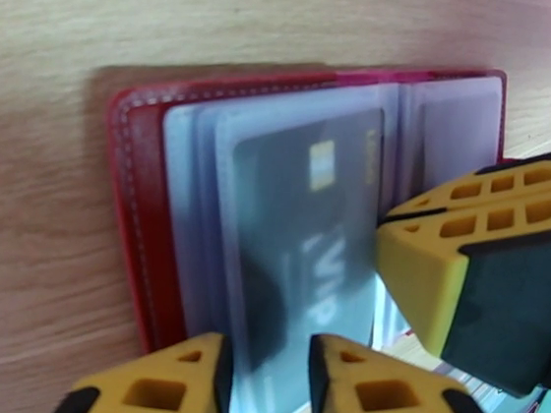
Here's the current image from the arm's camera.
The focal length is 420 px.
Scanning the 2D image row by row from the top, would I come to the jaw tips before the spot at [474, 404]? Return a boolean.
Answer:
true
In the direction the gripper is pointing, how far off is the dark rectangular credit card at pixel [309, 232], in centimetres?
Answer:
2.2 centimetres
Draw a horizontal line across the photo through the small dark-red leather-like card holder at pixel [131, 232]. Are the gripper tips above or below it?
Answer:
below
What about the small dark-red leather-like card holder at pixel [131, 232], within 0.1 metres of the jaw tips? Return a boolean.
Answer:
true
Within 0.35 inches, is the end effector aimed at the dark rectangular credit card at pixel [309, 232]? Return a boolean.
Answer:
false
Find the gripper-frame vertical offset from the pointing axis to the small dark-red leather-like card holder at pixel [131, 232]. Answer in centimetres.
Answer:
up: 3.0 centimetres
